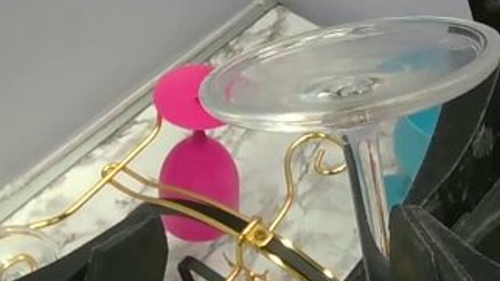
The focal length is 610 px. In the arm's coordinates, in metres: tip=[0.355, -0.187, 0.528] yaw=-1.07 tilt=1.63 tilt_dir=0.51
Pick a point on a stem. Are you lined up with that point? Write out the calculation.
Stem: pixel (371, 228)
Going straight down, the gripper lands at: (275, 218)
Error right in the image ≈ 0.026 m
Error up in the image ≈ 0.003 m
Image right, in the arm's axes = (cos(yaw), sin(yaw)) = (cos(-1.07), sin(-1.07)) = (0.480, -0.877)
Image up, in the arm's axes = (-sin(yaw), cos(yaw)) = (0.877, 0.480)
Move = error right × image right + error up × image up = 0.026 × (0.480, -0.877) + 0.003 × (0.877, 0.480) = (0.015, -0.021) m
Target = tip + move = (0.355, -0.187) + (0.015, -0.021) = (0.370, -0.208) m
Distance to move = √(0.015² + (-0.021)²) = 0.026 m
Lined up (within 0.02 m)? 0.026 ≥ 0.02, so no
